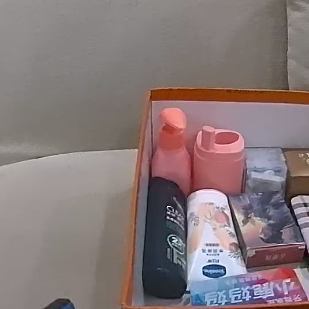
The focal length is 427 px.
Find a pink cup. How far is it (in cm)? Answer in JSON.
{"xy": [217, 157], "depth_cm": 41.1}
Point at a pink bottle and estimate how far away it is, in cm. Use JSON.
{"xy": [171, 155], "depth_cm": 42.0}
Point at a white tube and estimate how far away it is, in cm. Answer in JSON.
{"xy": [212, 241], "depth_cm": 38.6}
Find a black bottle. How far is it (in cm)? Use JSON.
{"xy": [164, 246], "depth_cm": 35.4}
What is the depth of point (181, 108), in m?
0.434
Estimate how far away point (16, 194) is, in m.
0.480
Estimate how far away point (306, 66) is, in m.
0.514
